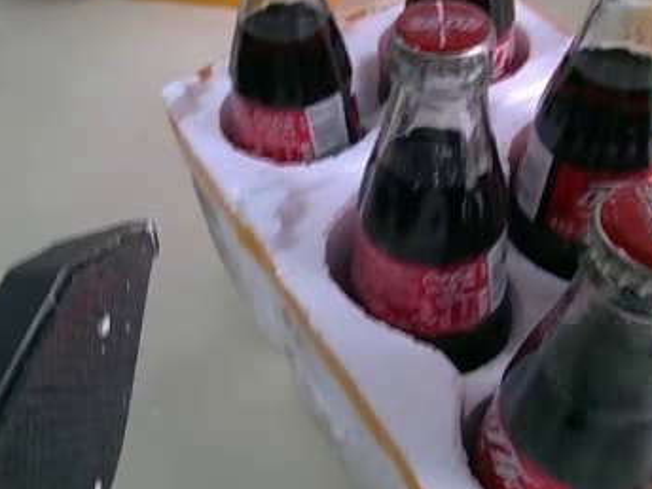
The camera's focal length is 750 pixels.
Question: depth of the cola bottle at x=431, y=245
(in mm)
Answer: Roughly 210 millimeters.

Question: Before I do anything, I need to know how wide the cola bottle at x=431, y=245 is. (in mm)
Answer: It's about 41 millimeters across.

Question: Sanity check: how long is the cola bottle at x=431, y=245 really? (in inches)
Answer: Somewhere around 3.9 inches.

